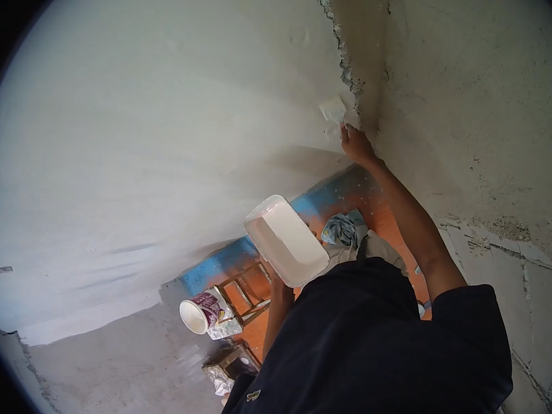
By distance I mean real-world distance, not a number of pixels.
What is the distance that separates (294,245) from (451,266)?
338 mm

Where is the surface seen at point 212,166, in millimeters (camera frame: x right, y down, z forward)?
(-169, -106, 535)

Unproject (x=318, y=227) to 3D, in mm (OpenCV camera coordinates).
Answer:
(303, 150, 1498)

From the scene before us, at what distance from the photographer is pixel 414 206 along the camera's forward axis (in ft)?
1.231

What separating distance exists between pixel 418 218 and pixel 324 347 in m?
0.306

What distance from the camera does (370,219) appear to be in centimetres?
134.7

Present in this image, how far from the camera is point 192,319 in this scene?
0.940 metres

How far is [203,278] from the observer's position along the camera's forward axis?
199.3 centimetres

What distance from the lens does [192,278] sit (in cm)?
200.8

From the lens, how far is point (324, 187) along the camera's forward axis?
1503 mm

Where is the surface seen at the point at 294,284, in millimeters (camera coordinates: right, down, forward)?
(36, 160, 421)

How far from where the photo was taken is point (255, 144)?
0.564 m

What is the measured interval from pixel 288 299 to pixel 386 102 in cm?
68.7

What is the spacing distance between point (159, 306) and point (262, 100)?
2070 mm

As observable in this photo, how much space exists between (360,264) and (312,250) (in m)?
0.147

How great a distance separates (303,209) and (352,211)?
365mm

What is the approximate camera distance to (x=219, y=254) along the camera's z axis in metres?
1.887

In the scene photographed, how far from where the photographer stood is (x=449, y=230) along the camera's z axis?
757mm
